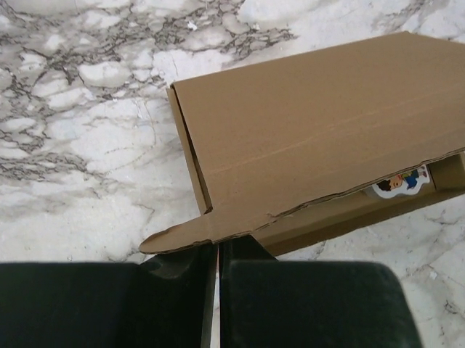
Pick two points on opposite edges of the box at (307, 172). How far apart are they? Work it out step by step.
Real size ≈ 14.0 cm
Endpoints: (283, 58), (322, 239)
Size in pixels = √((322 - 283)² + (239 - 58)²) = 185 px
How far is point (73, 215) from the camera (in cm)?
21.1
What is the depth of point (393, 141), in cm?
13.4
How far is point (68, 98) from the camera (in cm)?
22.2
